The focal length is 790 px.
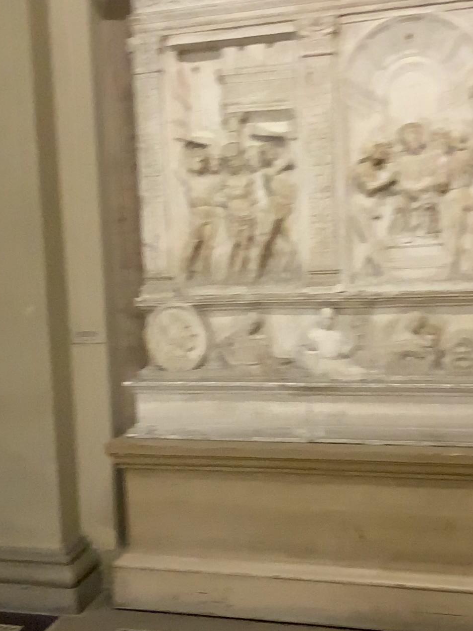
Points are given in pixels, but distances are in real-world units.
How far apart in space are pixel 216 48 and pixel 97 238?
101 cm

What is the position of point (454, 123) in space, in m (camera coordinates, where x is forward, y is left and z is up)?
(3.24, -0.89, 0.78)

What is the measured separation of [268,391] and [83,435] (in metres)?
0.95

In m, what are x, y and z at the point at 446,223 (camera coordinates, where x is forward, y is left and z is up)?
(3.26, -0.87, 0.38)

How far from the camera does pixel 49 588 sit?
3.59 meters

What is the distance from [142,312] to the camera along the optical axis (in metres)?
3.68

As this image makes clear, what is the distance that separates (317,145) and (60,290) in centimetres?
132

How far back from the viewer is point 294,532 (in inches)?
133

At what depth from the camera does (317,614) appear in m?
3.29

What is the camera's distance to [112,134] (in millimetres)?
3750

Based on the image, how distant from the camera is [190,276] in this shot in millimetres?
3574

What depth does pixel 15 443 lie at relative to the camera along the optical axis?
366 centimetres

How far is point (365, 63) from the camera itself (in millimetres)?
3310

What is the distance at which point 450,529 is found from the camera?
3208mm

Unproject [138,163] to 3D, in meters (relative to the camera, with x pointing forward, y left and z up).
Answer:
(3.62, 0.45, 0.69)

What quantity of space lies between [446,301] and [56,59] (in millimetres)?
2034

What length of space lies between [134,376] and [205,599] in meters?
1.04

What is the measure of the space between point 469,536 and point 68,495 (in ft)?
5.87
